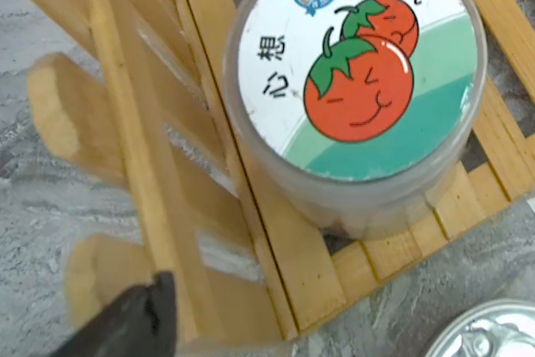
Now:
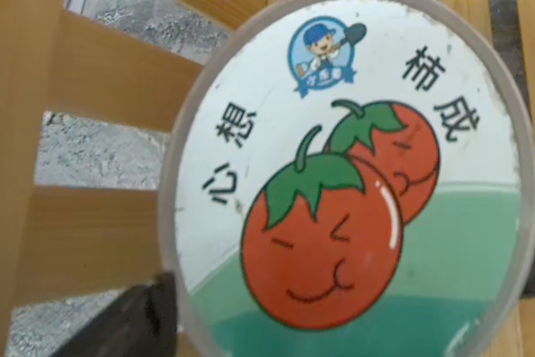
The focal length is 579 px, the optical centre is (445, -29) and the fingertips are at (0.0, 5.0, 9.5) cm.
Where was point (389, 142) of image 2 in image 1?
[381, 19]
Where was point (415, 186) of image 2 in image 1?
[406, 35]
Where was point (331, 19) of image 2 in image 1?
out of view
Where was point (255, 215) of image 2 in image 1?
[309, 93]
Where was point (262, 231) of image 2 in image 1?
[318, 100]
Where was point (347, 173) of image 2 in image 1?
[361, 45]
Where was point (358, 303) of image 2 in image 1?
[397, 110]
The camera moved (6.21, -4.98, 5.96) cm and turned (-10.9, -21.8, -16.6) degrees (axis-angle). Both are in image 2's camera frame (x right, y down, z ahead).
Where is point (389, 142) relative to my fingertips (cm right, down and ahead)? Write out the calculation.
Match in image 1: (381, 19)
Lens distortion: small
With the camera's turn undone = (381, 19) rotated by (10.9, 21.8, 16.6) degrees = (608, -80)
Shift in y = -80 - 142 = -222 px
Pixels from centre = -80 - (-29) = -51 px
Depth = (focal length · move down - pixels from centre · move ahead) / shift = (579 · (-4.98) - (-51) · 5.96) / (-222) = (-2883.42 - (-303.96)) / (-222) = -2579.46 / (-222) = 11.6 cm
Right of the camera ≈ -1.1 cm
Down from the camera ≈ 3.2 cm
Offset = (right, down, depth) - fingertips = (-1.1, 3.2, 11.6) - (0.0, 5.0, 9.5) = (-1.1, -1.8, 2.1) cm
Would closing now pinch that exact spot? no
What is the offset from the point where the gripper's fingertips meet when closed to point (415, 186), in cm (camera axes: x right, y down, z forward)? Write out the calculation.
Match in image 1: (406, 35)
Lens distortion: small
With the camera's turn undone = (406, 35) rotated by (10.9, 21.8, 16.6) degrees = (628, -56)
Shift in y = -56 - 186 = -242 px
Pixels from centre = -56 - (-29) = -27 px
Depth = (focal length · move down - pixels from centre · move ahead) / shift = (579 · (-4.98) - (-27) · 5.96) / (-242) = (-2883.42 - (-160.92)) / (-242) = -2722.5 / (-242) = 11.2 cm
Right of the camera ≈ -0.6 cm
Down from the camera ≈ 3.9 cm
Offset = (right, down, depth) - fingertips = (-0.6, 3.9, 11.2) - (0.0, 5.0, 9.5) = (-0.6, -1.1, 1.7) cm
Would closing now pinch that exact spot? no
